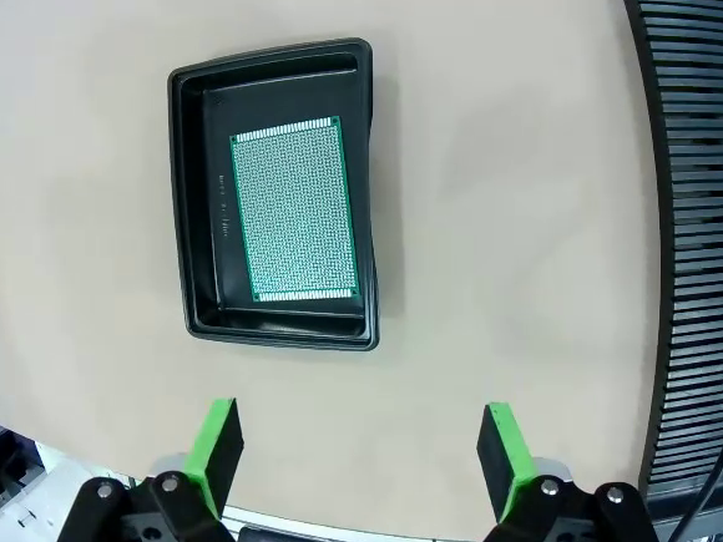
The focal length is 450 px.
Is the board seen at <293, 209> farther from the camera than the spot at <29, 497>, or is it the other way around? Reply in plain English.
Of the board seen at <293, 209> and the spot at <29, 497>, the more distant from the viewpoint is the spot at <29, 497>.
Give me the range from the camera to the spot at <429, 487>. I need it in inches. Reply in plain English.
Along the camera's viewing axis, the spot at <429, 487> is 13 inches out.
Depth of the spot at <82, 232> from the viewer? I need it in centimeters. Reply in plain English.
The range from the camera to the spot at <82, 232> is 35 centimeters.
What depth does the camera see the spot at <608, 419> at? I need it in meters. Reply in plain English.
The distance from the camera to the spot at <608, 419> is 0.28 meters.
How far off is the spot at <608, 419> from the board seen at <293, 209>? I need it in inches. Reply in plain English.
Going straight from the board seen at <293, 209> to the spot at <608, 419> covers 11 inches.
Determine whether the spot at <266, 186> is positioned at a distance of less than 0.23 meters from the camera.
no
